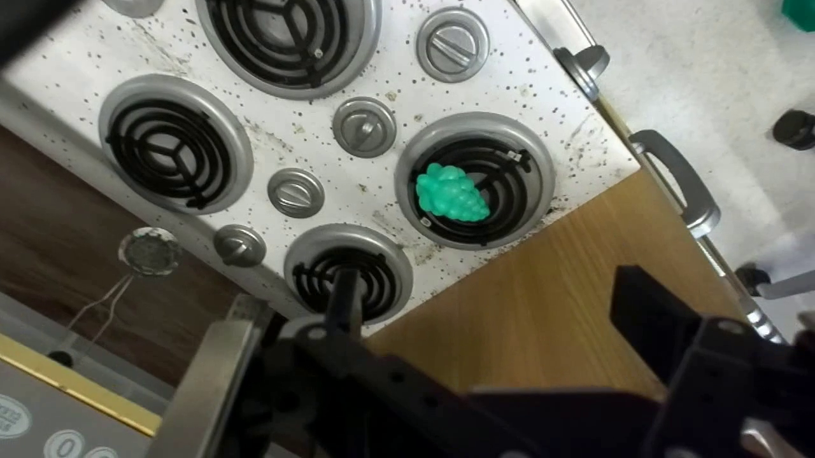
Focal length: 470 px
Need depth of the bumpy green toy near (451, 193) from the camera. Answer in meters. I'd estimate 0.343 m.
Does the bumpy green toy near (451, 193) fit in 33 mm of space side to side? No.
